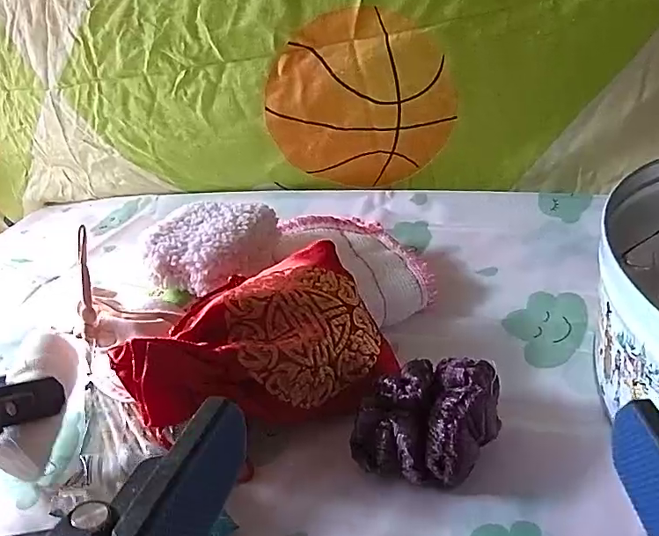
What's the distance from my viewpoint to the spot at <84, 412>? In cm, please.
Somewhere near 22.5 cm.
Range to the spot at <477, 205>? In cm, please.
39.2 cm or so.
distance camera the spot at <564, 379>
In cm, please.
I'd say 22.5 cm.
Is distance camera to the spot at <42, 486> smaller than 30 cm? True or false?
true
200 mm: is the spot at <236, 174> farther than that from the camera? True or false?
true
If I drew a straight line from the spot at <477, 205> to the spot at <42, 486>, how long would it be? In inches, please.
The distance is about 13.3 in.
